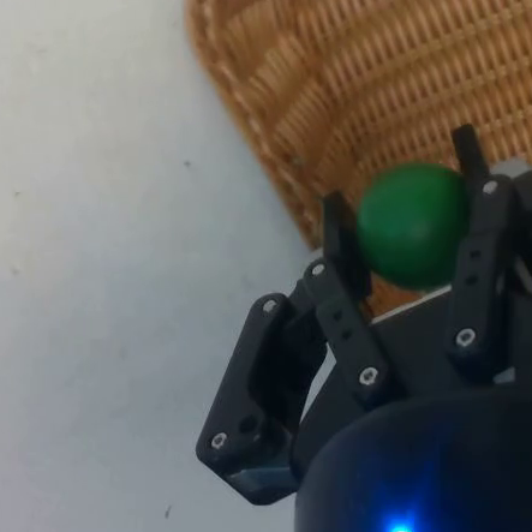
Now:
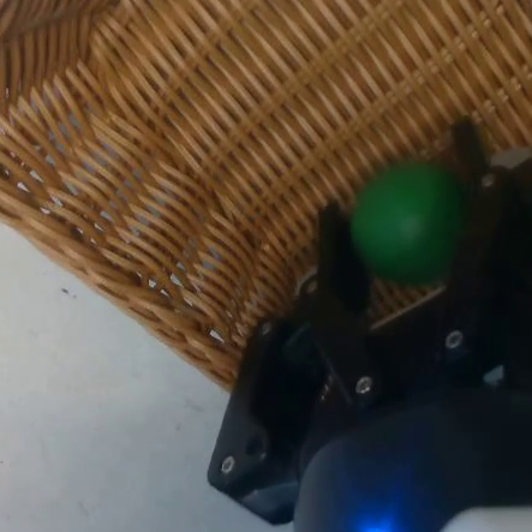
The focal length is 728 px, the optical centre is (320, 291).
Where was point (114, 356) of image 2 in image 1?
[205, 226]
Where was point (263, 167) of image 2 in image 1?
[383, 103]
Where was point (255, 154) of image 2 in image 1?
[381, 91]
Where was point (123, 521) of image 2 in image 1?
[152, 370]
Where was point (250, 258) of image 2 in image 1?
[351, 170]
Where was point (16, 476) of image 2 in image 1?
[81, 311]
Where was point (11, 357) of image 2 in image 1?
[123, 207]
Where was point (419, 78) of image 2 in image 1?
[514, 67]
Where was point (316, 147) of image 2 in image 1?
[426, 97]
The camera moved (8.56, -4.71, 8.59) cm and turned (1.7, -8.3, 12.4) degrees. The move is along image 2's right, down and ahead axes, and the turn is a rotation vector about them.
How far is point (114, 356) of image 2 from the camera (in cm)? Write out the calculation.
Match in image 1: (205, 226)
Lens distortion: small
With the camera's turn undone = (205, 226) rotated by (-1.7, 8.3, -12.4) degrees = (302, 263)
Parallax in x = 302 - 114 = 188 px
Pixels from centre = 302 - 320 = -18 px
Depth = (focal length · move right - pixels from centre · move ahead) / parallax = (728 · 8.56 - (-18) · 8.59) / 188 = (6231.68 - (-154.62)) / 188 = 6386.3 / 188 = 34.0 cm
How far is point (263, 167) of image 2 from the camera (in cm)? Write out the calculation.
Match in image 1: (383, 103)
Lens distortion: small
With the camera's turn undone = (383, 103) rotated by (-1.7, 8.3, -12.4) degrees = (449, 102)
Parallax in x = 449 - 263 = 186 px
Pixels from centre = 449 - 320 = 129 px
Depth = (focal length · move right - pixels from centre · move ahead) / parallax = (728 · 8.56 - 129 · 8.59) / 186 = (6231.68 - 1108.11) / 186 = 5123.57 / 186 = 27.5 cm
